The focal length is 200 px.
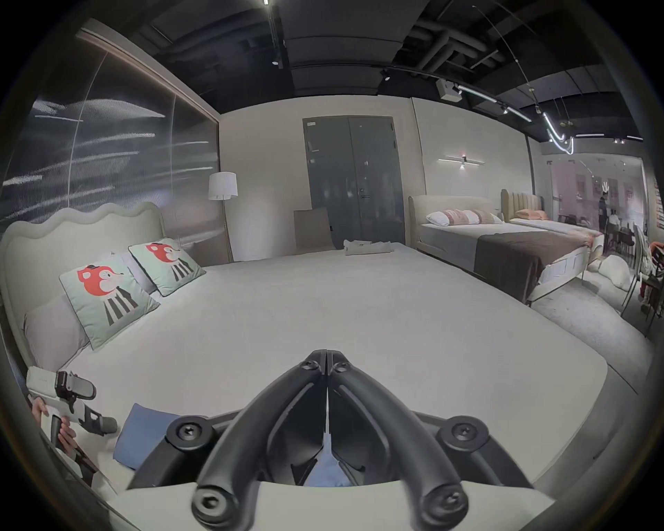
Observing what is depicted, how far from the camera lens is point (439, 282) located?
671 mm

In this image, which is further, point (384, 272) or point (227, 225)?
point (227, 225)

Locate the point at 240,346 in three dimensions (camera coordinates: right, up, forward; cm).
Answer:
(-22.9, -20.0, 43.3)

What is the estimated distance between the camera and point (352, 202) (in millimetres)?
2894

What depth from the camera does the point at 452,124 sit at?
2.54m

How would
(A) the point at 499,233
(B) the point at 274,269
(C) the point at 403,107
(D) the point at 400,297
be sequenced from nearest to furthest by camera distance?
(D) the point at 400,297 < (B) the point at 274,269 < (A) the point at 499,233 < (C) the point at 403,107

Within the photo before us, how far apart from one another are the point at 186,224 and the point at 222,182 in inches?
24.75

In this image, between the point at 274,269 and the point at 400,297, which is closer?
the point at 400,297

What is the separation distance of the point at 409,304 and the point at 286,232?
2.62 metres

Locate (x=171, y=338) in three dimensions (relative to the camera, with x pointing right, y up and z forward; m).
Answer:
(-0.496, -0.224, 0.450)

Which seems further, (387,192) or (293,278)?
(387,192)

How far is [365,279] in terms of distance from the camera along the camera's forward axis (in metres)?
0.80

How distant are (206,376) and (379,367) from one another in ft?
1.19

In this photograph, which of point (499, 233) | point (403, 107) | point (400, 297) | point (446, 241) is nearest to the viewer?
point (400, 297)

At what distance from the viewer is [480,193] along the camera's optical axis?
2910mm

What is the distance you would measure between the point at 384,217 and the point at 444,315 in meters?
2.74

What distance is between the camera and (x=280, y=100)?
2.33 meters

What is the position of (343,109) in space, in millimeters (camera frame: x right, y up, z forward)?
(177, 2471, 2456)

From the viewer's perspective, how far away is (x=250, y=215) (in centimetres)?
280.2

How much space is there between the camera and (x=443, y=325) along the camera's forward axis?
1.405 feet

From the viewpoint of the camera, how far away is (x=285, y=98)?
2328mm

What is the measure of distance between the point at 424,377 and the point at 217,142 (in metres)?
3.66

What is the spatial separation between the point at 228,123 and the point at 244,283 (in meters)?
3.11
